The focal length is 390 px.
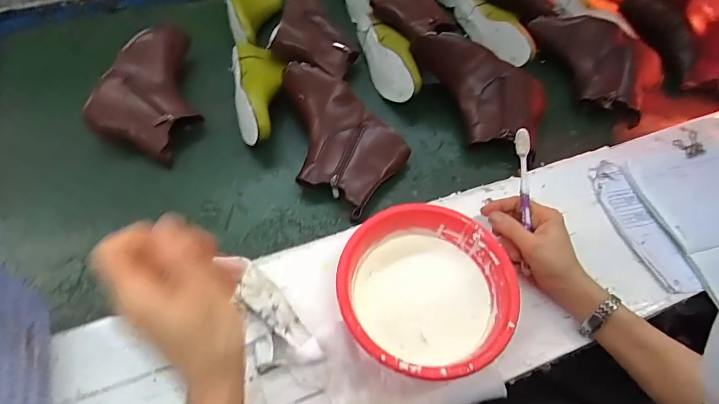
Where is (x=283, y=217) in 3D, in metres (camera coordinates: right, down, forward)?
(-0.113, 0.023, 0.584)

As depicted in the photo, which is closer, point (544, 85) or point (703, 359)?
point (703, 359)

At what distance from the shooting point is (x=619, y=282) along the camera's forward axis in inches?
19.88

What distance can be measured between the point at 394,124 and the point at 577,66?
36.1 cm

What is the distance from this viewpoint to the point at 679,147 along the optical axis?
62.2cm

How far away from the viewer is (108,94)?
25.49 inches

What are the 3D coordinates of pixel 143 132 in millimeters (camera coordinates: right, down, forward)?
(-350, -112, 637)

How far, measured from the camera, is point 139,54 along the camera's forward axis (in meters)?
0.663

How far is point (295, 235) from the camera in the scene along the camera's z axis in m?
0.567

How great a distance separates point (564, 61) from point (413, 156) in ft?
1.149

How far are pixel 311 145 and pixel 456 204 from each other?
10.03 inches

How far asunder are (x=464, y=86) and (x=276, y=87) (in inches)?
12.12

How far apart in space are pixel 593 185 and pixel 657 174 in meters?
0.103

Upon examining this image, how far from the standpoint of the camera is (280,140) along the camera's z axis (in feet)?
2.143

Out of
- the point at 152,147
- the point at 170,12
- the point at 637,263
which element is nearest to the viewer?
the point at 637,263

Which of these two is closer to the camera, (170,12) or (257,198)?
(257,198)

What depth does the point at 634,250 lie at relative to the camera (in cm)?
53.2

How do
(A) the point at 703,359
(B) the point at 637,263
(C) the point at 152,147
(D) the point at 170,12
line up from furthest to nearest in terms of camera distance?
(D) the point at 170,12, (C) the point at 152,147, (B) the point at 637,263, (A) the point at 703,359

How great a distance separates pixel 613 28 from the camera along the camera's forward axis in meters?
0.728

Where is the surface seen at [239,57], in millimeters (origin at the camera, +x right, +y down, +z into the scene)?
(-218, -262, 710)

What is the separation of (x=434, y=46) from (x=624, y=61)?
1.213 ft

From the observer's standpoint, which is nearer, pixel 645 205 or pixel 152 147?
pixel 645 205

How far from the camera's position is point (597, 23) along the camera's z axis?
72.9 centimetres
